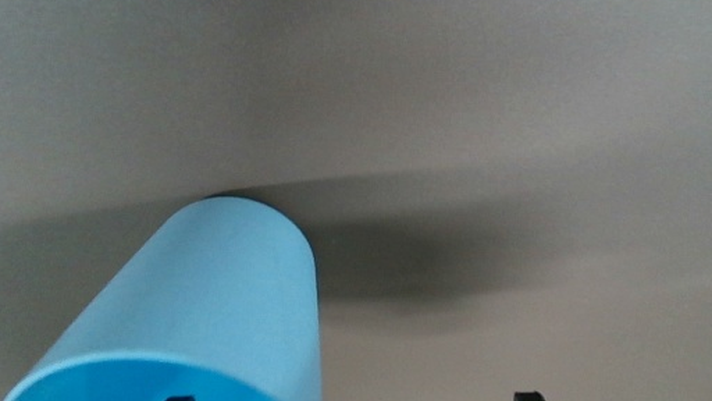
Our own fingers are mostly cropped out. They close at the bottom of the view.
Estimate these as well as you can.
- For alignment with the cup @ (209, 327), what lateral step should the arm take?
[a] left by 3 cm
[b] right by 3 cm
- a
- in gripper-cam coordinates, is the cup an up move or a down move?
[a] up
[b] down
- a
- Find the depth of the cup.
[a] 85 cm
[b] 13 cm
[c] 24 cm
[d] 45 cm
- b
